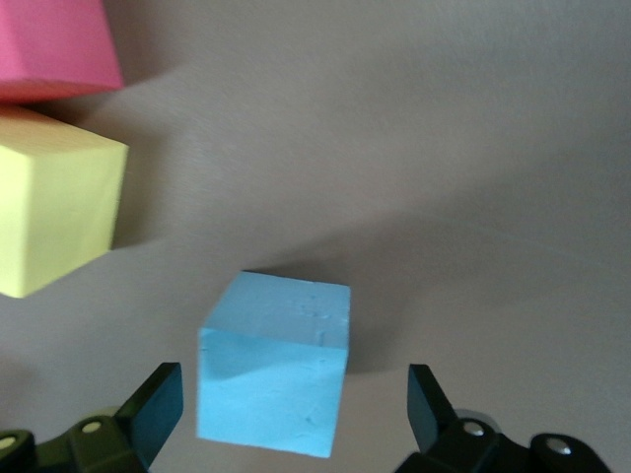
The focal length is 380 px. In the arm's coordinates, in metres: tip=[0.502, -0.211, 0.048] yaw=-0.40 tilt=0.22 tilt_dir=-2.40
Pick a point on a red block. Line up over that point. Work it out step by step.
Red block: pixel (53, 45)
Going straight down, the gripper lands at: (294, 385)
Gap right in the picture ~ -0.086 m
Gap up in the picture ~ 0.137 m
Picture right, in the arm's axes = (cos(yaw), sin(yaw)) = (cos(-0.40), sin(-0.40)) = (0.921, -0.389)
Picture up, in the arm's axes = (-sin(yaw), cos(yaw)) = (0.389, 0.921)
Move = gap right * picture right + gap up * picture up = -0.086 * (0.921, -0.389) + 0.137 * (0.389, 0.921) = (-0.026, 0.160) m
Target = tip + move = (0.502, -0.211) + (-0.026, 0.160) = (0.476, -0.051) m
Distance to move = sqrt((-0.026)**2 + 0.160**2) = 0.162 m
Lined up before moving (within 0.02 m)? 0.162 >= 0.02, so no
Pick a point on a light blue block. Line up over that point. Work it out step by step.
Light blue block: pixel (276, 370)
Going straight down, the gripper lands at: (294, 385)
Gap right in the picture ~ -0.005 m
Gap up in the picture ~ 0.013 m
Picture right, in the arm's axes = (cos(yaw), sin(yaw)) = (cos(-0.40), sin(-0.40)) = (0.921, -0.389)
Picture up, in the arm's axes = (-sin(yaw), cos(yaw)) = (0.389, 0.921)
Move = gap right * picture right + gap up * picture up = -0.005 * (0.921, -0.389) + 0.013 * (0.389, 0.921) = (0.000, 0.014) m
Target = tip + move = (0.502, -0.211) + (0.000, 0.014) = (0.502, -0.197) m
Distance to move = sqrt(0.000**2 + 0.014**2) = 0.014 m
Lined up before moving (within 0.02 m)? 0.014 < 0.02, so yes
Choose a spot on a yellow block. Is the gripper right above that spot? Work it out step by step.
Yellow block: pixel (53, 212)
Going straight down, the gripper lands at: (294, 385)
Gap right in the picture ~ -0.099 m
Gap up in the picture ~ 0.074 m
Picture right, in the arm's axes = (cos(yaw), sin(yaw)) = (cos(-0.40), sin(-0.40)) = (0.921, -0.389)
Picture up, in the arm's axes = (-sin(yaw), cos(yaw)) = (0.389, 0.921)
Move = gap right * picture right + gap up * picture up = -0.099 * (0.921, -0.389) + 0.074 * (0.389, 0.921) = (-0.062, 0.107) m
Target = tip + move = (0.502, -0.211) + (-0.062, 0.107) = (0.440, -0.104) m
Distance to move = sqrt((-0.062)**2 + 0.107**2) = 0.124 m
Lined up (within 0.02 m)? 0.124 >= 0.02, so no
